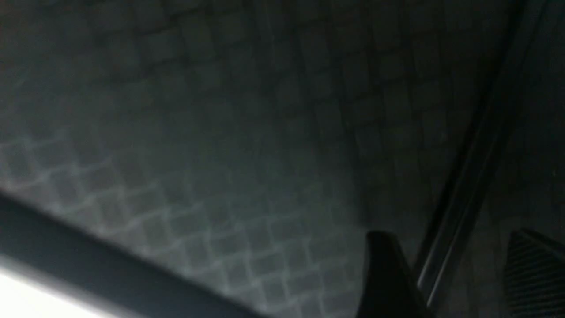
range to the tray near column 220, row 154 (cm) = 13.6
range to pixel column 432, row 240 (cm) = 14.8
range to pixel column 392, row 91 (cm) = 13.2
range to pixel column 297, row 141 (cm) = 13.6
